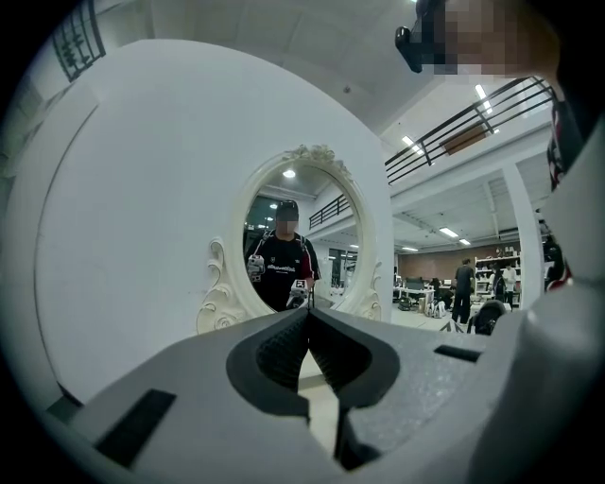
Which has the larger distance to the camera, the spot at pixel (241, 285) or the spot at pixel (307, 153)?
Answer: spot at pixel (307, 153)
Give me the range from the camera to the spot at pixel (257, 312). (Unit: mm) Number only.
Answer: 365
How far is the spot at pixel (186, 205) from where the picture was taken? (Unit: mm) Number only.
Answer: 364
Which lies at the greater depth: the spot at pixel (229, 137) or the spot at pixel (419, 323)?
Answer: spot at pixel (419, 323)
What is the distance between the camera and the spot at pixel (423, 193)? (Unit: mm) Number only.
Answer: 2024
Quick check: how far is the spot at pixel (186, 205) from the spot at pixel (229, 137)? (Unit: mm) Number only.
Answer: 289
